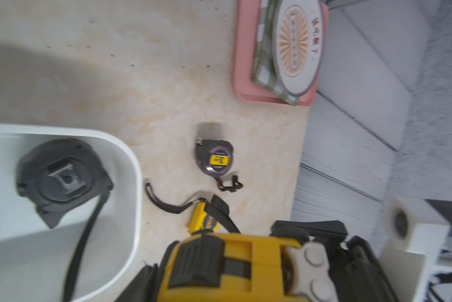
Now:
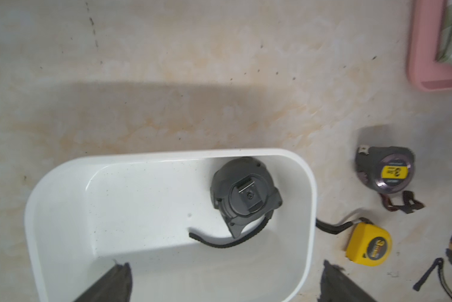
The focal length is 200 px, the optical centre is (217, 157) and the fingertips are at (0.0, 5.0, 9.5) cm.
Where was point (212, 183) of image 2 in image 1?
[18, 166]
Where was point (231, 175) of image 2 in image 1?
[41, 157]
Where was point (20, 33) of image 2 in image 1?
out of view
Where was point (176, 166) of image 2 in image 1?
out of view
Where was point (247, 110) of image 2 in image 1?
[75, 88]
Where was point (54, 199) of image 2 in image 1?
out of view
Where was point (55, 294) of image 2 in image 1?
out of view
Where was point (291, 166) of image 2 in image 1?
[118, 150]
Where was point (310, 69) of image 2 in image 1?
[149, 60]
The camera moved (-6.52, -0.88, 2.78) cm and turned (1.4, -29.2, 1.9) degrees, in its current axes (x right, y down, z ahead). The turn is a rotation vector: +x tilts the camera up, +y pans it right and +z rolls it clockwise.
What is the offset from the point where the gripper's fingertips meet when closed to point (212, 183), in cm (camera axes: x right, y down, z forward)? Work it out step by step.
Same point in image 1: (18, 166)
Lens distortion: small
Without the rotation = (18, 166) rotated by (-1.4, 29.2, -1.9) degrees = (161, 171)
Parallax in x = 161 - 212 = -51 px
Pixels from centre = 161 - 217 = -56 px
Depth = (focal length * move right - pixels from centre * move ahead) / parallax = (200 * (-6.52) - (-56) * 2.78) / (-51) = (-1304 - (-155.68)) / (-51) = -1148.32 / (-51) = 22.5 cm
Right of the camera: about -0.5 cm
Down from the camera: about 2.7 cm
Offset = (right, down, depth) - fingertips = (-0.5, 2.7, 22.5) - (0.0, 5.0, 9.5) = (-0.5, -2.3, 13.0) cm
Would closing now pinch that exact spot? no
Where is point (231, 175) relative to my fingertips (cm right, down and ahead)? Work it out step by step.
Same point in image 1: (41, 157)
Lens distortion: small
Without the rotation = (41, 157) rotated by (-1.4, 29.2, -1.9) degrees = (174, 164)
Parallax in x = 174 - 231 = -57 px
Pixels from centre = 174 - 217 = -43 px
Depth = (focal length * move right - pixels from centre * move ahead) / parallax = (200 * (-6.52) - (-43) * 2.78) / (-57) = (-1304 - (-119.54)) / (-57) = -1184.46 / (-57) = 20.8 cm
Right of the camera: about 1.5 cm
Down from the camera: about 1.7 cm
Offset = (right, down, depth) - fingertips = (1.5, 1.7, 20.8) - (0.0, 5.0, 9.5) = (1.5, -3.3, 11.3) cm
Would closing now pinch that exact spot? no
